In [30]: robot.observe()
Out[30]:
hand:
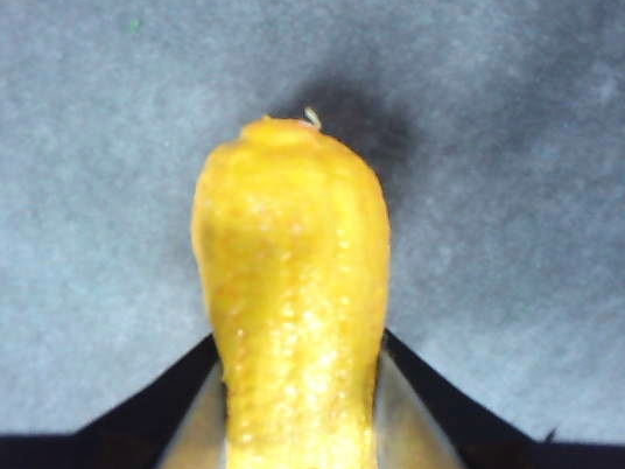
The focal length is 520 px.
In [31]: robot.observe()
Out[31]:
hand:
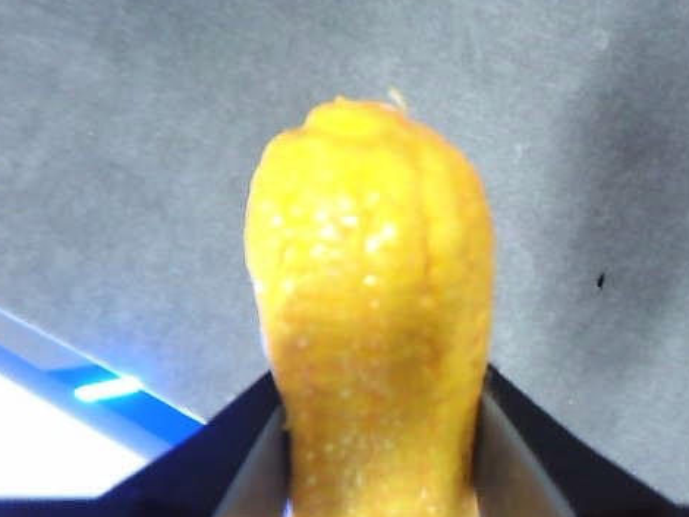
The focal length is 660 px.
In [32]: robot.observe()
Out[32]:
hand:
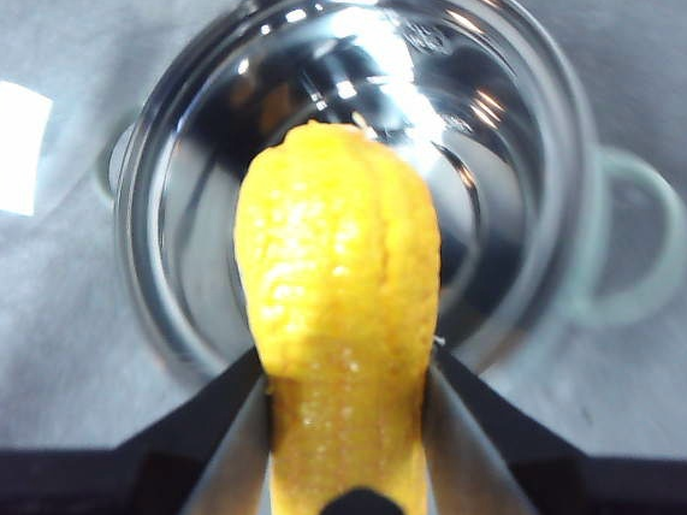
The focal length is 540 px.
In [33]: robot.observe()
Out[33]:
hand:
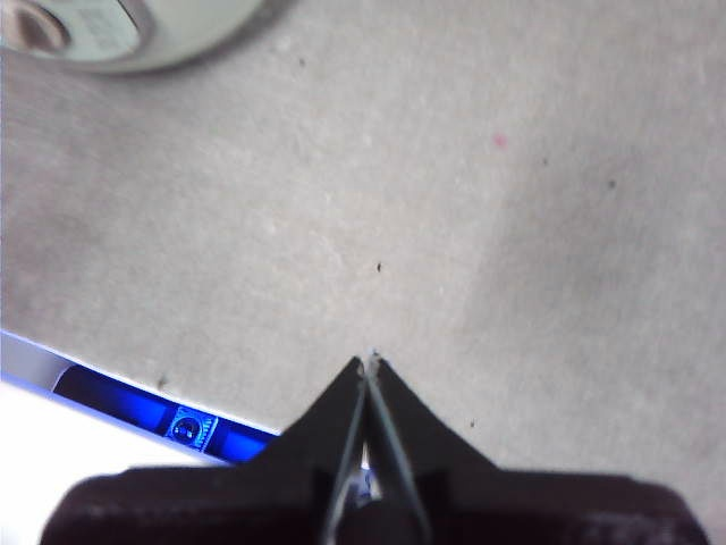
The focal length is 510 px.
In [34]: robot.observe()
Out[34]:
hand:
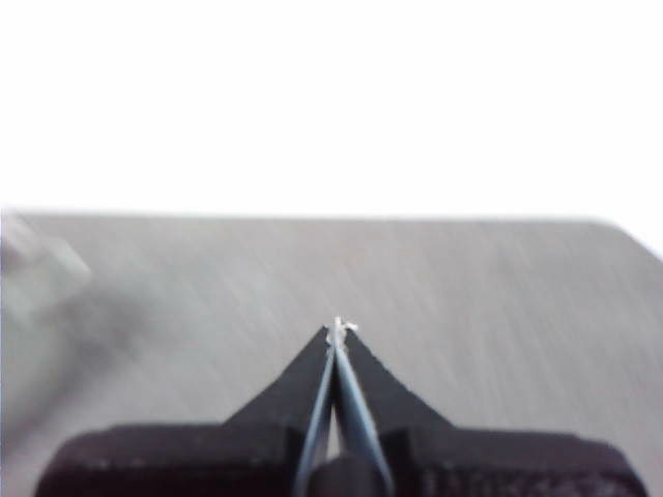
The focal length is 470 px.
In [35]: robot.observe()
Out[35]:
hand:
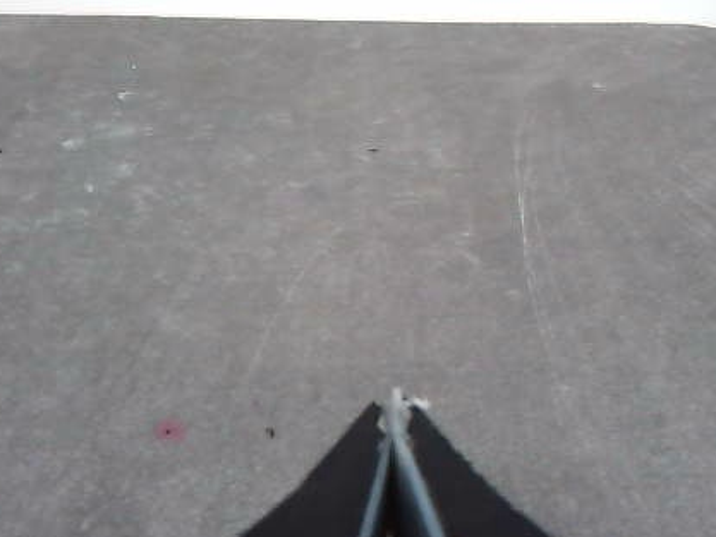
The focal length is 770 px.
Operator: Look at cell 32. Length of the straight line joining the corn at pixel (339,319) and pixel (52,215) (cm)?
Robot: 48.3 centimeters
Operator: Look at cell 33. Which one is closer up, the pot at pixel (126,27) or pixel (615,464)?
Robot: the pot at pixel (126,27)
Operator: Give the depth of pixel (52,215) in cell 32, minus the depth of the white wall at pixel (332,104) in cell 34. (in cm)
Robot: -19.1 centimeters
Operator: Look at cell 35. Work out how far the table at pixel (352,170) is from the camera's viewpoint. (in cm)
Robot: 47.3 centimeters
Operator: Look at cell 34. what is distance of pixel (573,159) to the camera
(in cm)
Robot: 71.7 centimeters
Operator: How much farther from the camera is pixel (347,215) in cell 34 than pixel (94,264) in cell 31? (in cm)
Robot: 48.6 centimeters
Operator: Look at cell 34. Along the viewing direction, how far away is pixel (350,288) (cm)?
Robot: 56.8 centimeters
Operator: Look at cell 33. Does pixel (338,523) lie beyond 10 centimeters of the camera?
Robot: nope
